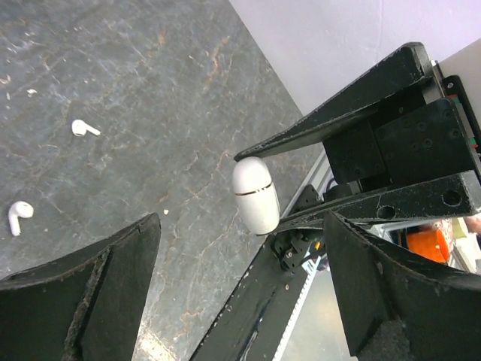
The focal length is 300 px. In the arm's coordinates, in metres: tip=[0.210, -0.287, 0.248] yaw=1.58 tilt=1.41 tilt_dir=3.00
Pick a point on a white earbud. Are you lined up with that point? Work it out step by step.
White earbud: pixel (22, 210)
Where the gripper would land if lowered straight down: (98, 277)
Gap right in the picture ≈ -0.084 m
Gap up in the picture ≈ 0.051 m
Picture right, in the arm's axes = (cos(yaw), sin(yaw)) = (cos(1.58), sin(1.58)) = (-0.009, 1.000)
Picture up, in the arm's axes = (-sin(yaw), cos(yaw)) = (-1.000, -0.009)
Move = gap right × picture right + gap up × picture up = -0.084 × (-0.009, 1.000) + 0.051 × (-1.000, -0.009) = (-0.050, -0.084) m
Goal = tip + move = (0.210, -0.287) + (-0.050, -0.084) = (0.160, -0.371) m
Length of the move = √((-0.050)² + (-0.084)²) = 0.098 m
Lined up (within 0.02 m)? 0.098 ≥ 0.02, so no
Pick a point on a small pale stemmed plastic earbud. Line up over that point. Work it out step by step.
Small pale stemmed plastic earbud: pixel (80, 127)
Where the gripper would land if lowered straight down: (98, 277)
Gap right in the picture ≈ -0.059 m
Gap up in the picture ≈ 0.159 m
Picture right, in the arm's axes = (cos(yaw), sin(yaw)) = (cos(1.58), sin(1.58)) = (-0.009, 1.000)
Picture up, in the arm's axes = (-sin(yaw), cos(yaw)) = (-1.000, -0.009)
Move = gap right × picture right + gap up × picture up = -0.059 × (-0.009, 1.000) + 0.159 × (-1.000, -0.009) = (-0.158, -0.060) m
Goal = tip + move = (0.210, -0.287) + (-0.158, -0.060) = (0.052, -0.347) m
Length of the move = √((-0.158)² + (-0.060)²) = 0.169 m
Lined up before the move (within 0.02 m)? 0.169 ≥ 0.02, so no
